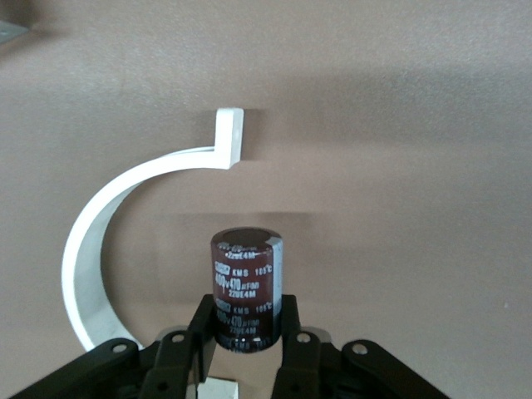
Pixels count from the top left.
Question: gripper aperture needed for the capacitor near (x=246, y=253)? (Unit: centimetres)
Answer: 2.8 centimetres

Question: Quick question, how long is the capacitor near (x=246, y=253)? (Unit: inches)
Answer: 2.0 inches

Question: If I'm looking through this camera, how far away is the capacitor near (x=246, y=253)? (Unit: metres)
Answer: 0.121 metres

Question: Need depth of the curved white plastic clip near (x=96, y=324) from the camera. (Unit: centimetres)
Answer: 18.2 centimetres

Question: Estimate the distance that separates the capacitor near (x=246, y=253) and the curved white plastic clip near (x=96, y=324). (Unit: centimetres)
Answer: 12.0 centimetres

